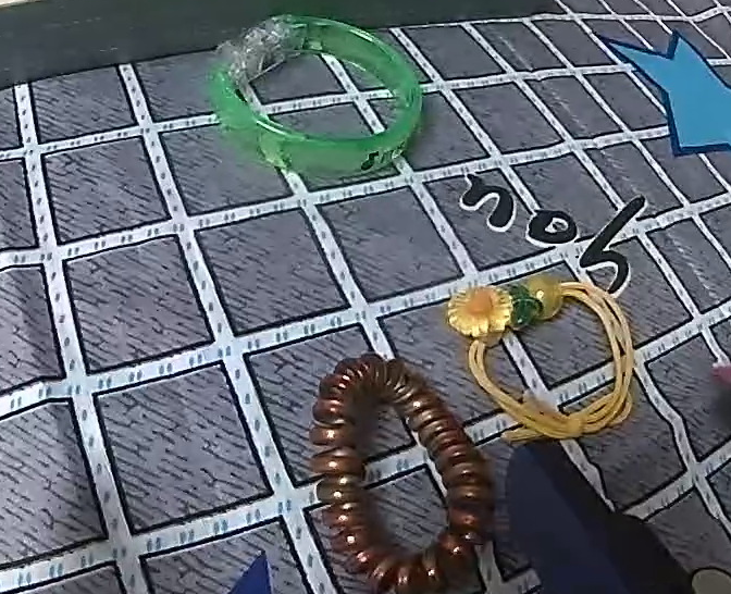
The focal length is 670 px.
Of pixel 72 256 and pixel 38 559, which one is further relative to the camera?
pixel 72 256

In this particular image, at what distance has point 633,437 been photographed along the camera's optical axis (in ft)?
0.614

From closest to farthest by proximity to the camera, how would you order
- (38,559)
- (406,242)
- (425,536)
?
(38,559)
(425,536)
(406,242)

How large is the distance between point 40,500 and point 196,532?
0.120 feet

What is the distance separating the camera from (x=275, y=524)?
0.488ft

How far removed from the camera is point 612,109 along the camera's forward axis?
28.4 centimetres

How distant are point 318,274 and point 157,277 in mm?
46

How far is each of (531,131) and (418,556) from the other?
0.573 ft

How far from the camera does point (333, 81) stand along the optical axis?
24.6 centimetres

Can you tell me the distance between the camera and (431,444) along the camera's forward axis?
0.163 m

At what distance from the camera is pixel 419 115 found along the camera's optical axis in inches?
8.99

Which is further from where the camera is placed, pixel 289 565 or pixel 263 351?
pixel 263 351

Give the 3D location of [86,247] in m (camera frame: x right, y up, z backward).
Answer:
(-0.079, 0.014, -0.178)

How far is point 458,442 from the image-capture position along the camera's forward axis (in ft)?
0.526

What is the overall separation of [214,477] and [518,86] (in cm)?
20.6

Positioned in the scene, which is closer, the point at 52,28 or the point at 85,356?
the point at 85,356

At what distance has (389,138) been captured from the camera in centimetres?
21.5

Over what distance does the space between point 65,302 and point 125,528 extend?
0.064 metres

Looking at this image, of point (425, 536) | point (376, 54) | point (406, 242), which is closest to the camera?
point (425, 536)

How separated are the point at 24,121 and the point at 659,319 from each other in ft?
0.745

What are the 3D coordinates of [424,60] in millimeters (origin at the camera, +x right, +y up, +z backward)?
(27, 98, -269)

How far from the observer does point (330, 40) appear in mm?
249

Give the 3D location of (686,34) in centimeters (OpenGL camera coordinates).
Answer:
(21.0, 15.6, -36.6)
